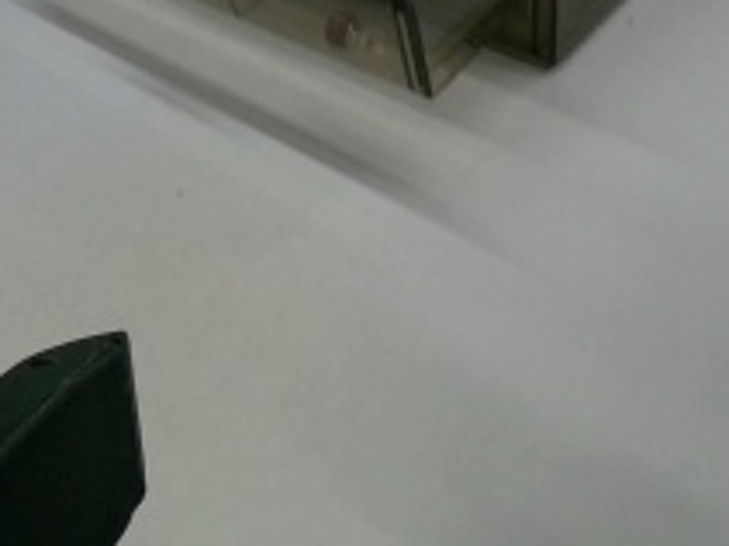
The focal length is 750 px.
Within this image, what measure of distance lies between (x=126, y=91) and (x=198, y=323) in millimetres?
120

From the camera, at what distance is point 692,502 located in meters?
0.163

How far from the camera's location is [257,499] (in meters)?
0.183

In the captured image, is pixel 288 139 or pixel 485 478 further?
pixel 288 139

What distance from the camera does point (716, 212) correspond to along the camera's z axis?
8.29 inches

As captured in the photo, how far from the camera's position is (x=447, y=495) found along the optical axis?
0.174 metres

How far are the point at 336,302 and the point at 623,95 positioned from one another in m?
0.120

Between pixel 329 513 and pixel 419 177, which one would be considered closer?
pixel 329 513

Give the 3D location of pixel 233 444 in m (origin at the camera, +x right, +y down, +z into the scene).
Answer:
(-0.033, 0.044, 0.193)

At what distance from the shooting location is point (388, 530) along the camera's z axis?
0.563ft

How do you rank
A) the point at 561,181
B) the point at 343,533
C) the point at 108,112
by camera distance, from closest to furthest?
the point at 343,533
the point at 561,181
the point at 108,112

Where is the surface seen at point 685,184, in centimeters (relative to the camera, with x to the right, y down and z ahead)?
(9.6, -2.6, 21.9)

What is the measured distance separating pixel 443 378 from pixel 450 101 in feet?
0.356

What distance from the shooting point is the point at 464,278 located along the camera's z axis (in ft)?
0.696

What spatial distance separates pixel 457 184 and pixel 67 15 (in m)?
0.203

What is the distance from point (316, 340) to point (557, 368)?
6.6cm

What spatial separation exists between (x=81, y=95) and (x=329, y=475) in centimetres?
19.2

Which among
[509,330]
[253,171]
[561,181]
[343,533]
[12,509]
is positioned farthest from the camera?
[253,171]

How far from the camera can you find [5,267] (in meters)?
0.247

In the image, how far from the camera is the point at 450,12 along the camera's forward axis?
0.657 feet

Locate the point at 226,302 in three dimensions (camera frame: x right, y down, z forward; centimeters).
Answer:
(-4.0, 0.9, 22.2)

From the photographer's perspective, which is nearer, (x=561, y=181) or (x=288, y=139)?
(x=561, y=181)

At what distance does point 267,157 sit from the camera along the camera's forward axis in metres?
0.258
